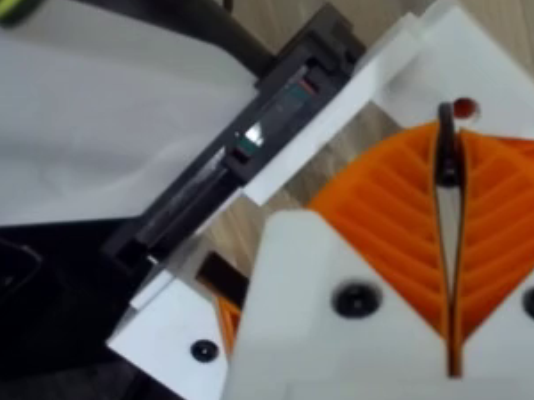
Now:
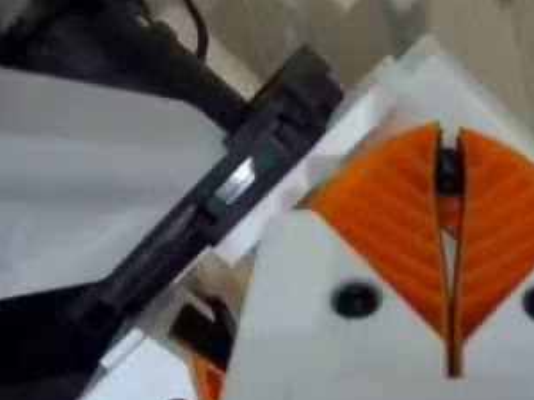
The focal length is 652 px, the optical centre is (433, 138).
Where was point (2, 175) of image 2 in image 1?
[63, 89]
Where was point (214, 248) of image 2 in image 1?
[245, 189]
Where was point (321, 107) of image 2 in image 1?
[347, 55]
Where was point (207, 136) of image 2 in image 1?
[238, 78]
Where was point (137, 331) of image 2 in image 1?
[166, 274]
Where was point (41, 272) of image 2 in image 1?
[87, 199]
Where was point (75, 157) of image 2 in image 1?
[126, 80]
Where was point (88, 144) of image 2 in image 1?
[138, 69]
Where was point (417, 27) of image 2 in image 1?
out of view
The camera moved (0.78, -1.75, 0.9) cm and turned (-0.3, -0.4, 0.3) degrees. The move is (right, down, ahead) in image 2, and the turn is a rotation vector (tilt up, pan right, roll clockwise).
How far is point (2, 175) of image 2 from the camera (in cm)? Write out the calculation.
In image 1: (63, 89)
Lens distortion: small
With the camera's turn undone = (63, 89) rotated by (0.3, 0.4, -0.3) degrees = (69, 88)
Shift in y = 88 - 175 = -87 px
Pixels from centre = 88 - 138 = -50 px
Depth = (focal length * move down - pixels from centre * move ahead) / shift = (652 * (-1.75) - (-50) * 0.9) / (-87) = (-1141 - (-45)) / (-87) = -1096 / (-87) = 12.6 cm
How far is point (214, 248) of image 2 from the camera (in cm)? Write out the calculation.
In image 1: (245, 189)
Lens distortion: small
With the camera's turn undone = (245, 189) rotated by (0.3, 0.4, -0.3) degrees = (250, 186)
Shift in y = 186 - 248 = -62 px
Pixels from centre = 186 - 138 = 48 px
Depth = (focal length * move down - pixels from centre * move ahead) / shift = (652 * (-1.75) - 48 * 0.9) / (-62) = (-1141 - 43.2) / (-62) = -1184.2 / (-62) = 19.1 cm
